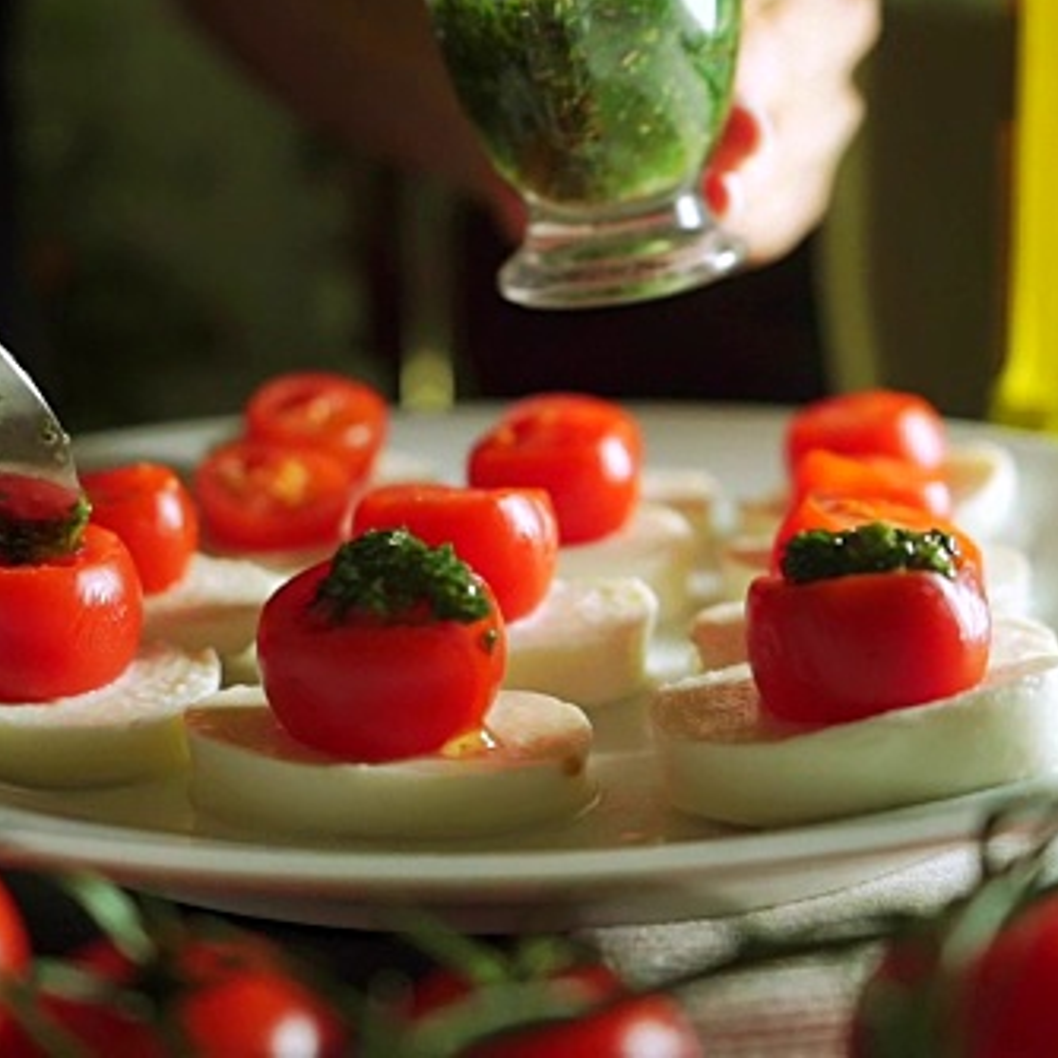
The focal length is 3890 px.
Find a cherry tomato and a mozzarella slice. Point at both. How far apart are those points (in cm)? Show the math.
Cherry tomato: at (378, 669), depth ~ 44.6 cm
Mozzarella slice: at (869, 749), depth ~ 44.7 cm
Offset across the image ~ 5.7 cm
Depth offset = 44.7 - 44.6 = 0.1 cm
Total distance = sqrt(offset across the image**2 + depth offset**2) = sqrt(5.7**2 + 0.1**2) = 5.7 cm
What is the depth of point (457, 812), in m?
0.454
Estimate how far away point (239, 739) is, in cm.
46.6
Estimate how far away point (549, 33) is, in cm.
52.0
